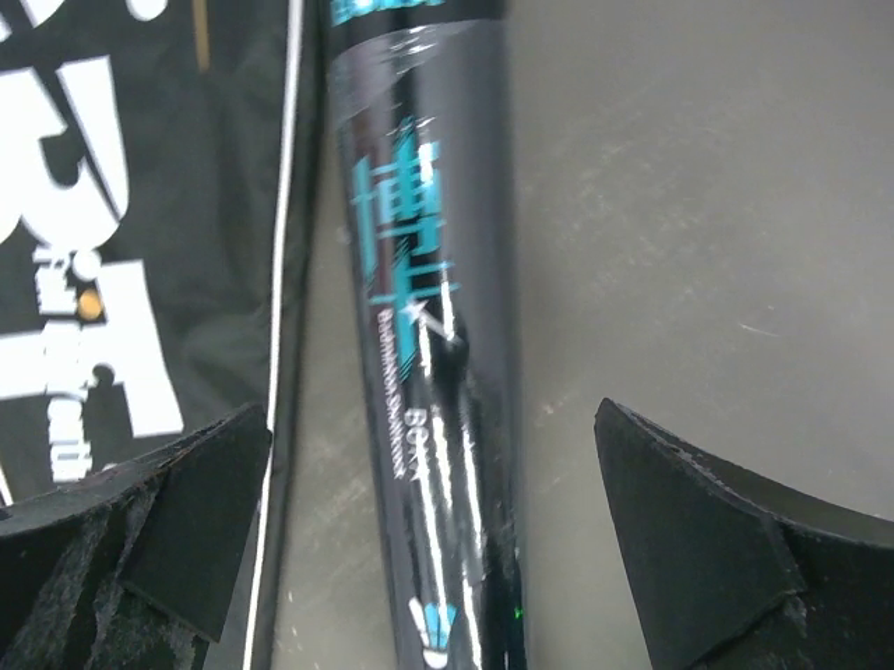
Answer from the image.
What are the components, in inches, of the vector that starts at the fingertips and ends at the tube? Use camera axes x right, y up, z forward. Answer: (-0.2, 4.1, 1.0)
